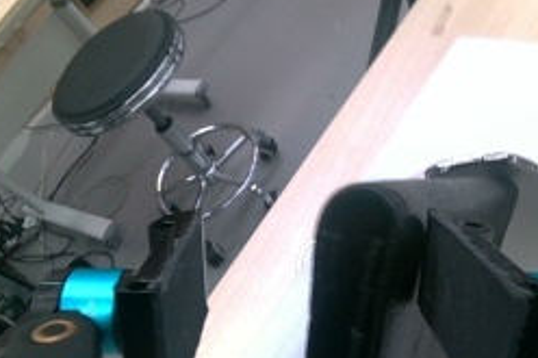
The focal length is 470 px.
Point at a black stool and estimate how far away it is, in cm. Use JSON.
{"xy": [116, 79], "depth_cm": 90.7}
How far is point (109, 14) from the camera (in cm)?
217.2
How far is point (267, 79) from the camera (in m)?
1.554
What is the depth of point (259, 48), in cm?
166.1
